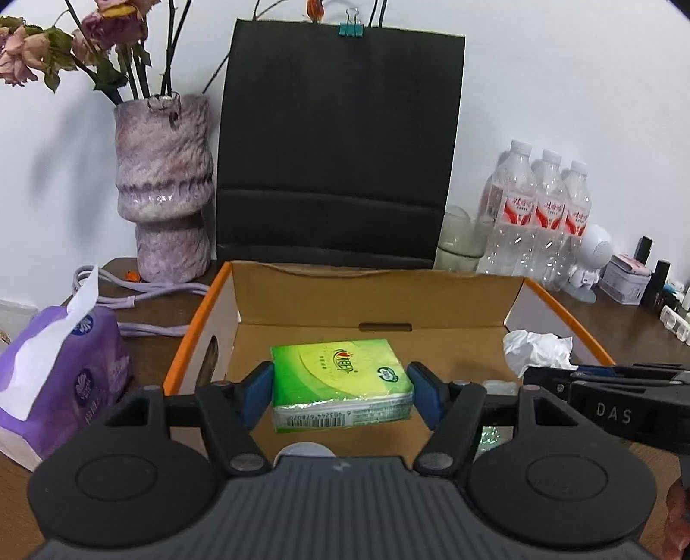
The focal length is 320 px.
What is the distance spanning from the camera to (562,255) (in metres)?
0.44

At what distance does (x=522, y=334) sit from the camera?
198mm

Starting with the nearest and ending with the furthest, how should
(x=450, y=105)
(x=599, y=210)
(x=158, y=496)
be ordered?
(x=158, y=496), (x=450, y=105), (x=599, y=210)

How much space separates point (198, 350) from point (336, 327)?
16.4 cm

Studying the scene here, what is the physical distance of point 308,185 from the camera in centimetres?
32.7

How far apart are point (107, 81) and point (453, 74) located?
377 millimetres

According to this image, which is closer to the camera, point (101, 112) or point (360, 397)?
point (360, 397)

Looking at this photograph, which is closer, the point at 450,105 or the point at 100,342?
the point at 100,342

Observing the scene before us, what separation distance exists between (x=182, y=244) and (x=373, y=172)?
244 mm

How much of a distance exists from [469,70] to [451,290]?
0.32 metres

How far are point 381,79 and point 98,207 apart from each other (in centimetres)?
48.1

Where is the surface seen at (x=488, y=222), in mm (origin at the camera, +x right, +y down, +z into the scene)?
(207, -94, 416)

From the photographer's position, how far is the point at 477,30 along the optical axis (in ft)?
1.04

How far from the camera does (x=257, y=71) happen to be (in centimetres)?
26.8

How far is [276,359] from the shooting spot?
0.15 m

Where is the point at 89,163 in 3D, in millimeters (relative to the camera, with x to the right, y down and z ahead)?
(-424, -210, 384)

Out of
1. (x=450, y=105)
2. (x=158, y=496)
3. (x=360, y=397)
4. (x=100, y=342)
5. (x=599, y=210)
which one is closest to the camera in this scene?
(x=158, y=496)

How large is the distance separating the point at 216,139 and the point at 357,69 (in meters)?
0.20

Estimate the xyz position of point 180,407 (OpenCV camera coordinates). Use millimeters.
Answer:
(-50, 36, 86)

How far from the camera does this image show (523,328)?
32.2 centimetres

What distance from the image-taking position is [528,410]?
7.5cm

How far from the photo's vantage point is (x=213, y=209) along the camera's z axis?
0.41m

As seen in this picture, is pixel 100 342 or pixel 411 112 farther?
pixel 411 112
